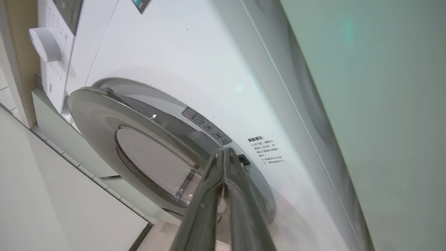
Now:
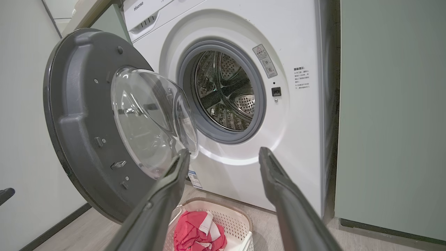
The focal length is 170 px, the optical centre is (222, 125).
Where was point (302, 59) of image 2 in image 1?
[254, 127]
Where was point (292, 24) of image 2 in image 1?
[209, 78]
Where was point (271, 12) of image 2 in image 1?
[169, 67]
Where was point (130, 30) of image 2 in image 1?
[61, 111]
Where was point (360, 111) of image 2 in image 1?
[391, 186]
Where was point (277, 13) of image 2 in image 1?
[177, 66]
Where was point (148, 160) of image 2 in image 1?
out of view
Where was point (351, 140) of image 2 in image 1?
[384, 218]
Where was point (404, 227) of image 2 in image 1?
out of view
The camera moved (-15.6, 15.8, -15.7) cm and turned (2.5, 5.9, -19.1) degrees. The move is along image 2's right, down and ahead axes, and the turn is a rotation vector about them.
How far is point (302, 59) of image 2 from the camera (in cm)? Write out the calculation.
Match in image 1: (254, 127)
Lens distortion: small
Corrected for the turn = (254, 127) rotated by (-2.5, -5.9, 19.1) degrees = (233, 142)
Parallax in y = 142 - 59 = 83 px
Pixels from centre = 142 - 125 = 17 px
Depth = (focal length · move down - pixels from centre · move ahead) / parallax = (170 · 15.8 - 17 · (-15.7)) / 83 = (2686 - (-266.9)) / 83 = 2952.9 / 83 = 35.6 cm
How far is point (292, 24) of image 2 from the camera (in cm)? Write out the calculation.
Match in image 1: (209, 78)
Lens distortion: small
Corrected for the turn = (209, 78) rotated by (-2.5, -5.9, 19.1) degrees = (207, 81)
Parallax in x = 207 - 292 = -85 px
Pixels from centre = 207 - 222 = -15 px
Depth = (focal length · move right - pixels from centre · move ahead) / parallax = (170 · (-15.6) - (-15) · (-15.7)) / (-85) = (-2652 - 235.5) / (-85) = -2887.5 / (-85) = 34.0 cm
